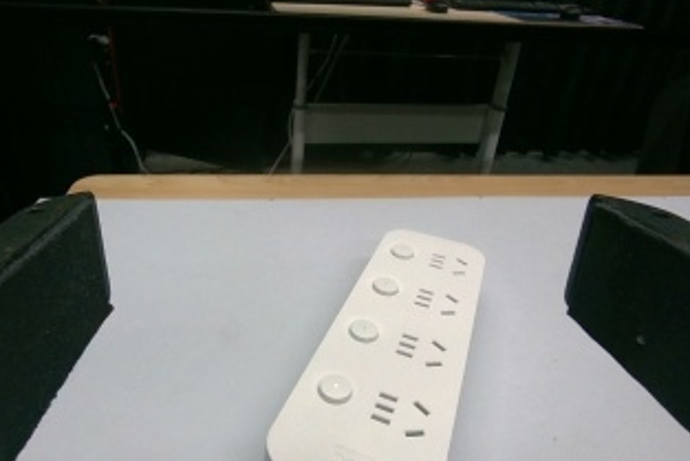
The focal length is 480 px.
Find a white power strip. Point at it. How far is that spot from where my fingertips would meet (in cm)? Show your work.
Where the fingertips would meet: at (344, 240), depth ≈ 11.2 cm
White power strip: at (358, 440), depth ≈ 19.1 cm
Ahead = object depth - fingertip depth = 19.1 - 11.2 = 7.9 cm
Right of the fingertips ≈ 1.2 cm
Down from the fingertips ≈ 8.1 cm
Distance = sqrt(ahead^2 + right^2 + down^2) = sqrt(7.9^2 + 1.2^2 + 8.1^2) = 11.4 cm
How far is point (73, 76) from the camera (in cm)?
136.9
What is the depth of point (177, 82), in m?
1.90
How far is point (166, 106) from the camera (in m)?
1.96
